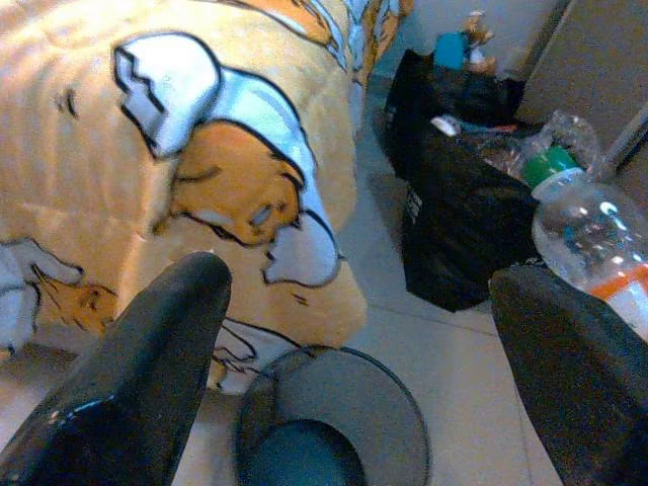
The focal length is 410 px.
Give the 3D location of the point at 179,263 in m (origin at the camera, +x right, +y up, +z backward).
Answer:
(-0.033, -0.005, -0.093)

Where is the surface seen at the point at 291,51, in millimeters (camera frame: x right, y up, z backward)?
(-38, 199, -429)

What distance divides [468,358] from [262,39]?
2.411 ft

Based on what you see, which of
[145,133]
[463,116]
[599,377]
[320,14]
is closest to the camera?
[599,377]

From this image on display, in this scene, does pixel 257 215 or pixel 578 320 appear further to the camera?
pixel 257 215

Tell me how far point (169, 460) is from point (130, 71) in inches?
13.75

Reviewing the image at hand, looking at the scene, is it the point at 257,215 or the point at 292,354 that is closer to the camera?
the point at 257,215

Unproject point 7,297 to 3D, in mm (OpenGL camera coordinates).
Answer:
(-376, -64, -483)

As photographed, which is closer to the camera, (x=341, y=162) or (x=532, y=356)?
(x=532, y=356)

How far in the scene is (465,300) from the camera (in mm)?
929

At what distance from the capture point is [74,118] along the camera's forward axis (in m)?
0.347

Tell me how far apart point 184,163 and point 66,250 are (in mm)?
179

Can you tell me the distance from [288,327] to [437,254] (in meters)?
0.499

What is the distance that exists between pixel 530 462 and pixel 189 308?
0.871 meters

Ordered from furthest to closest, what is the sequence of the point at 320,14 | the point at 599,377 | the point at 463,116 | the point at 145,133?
the point at 463,116 > the point at 320,14 > the point at 145,133 > the point at 599,377

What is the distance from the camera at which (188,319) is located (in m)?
0.076

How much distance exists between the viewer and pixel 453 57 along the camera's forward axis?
1.141 meters

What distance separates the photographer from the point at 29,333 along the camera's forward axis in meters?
0.527

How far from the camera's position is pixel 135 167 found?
0.357 meters

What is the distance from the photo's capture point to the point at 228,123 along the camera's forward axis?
35.7 cm

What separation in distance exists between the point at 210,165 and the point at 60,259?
21.4 cm

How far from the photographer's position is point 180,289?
80 mm

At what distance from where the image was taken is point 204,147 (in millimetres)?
360
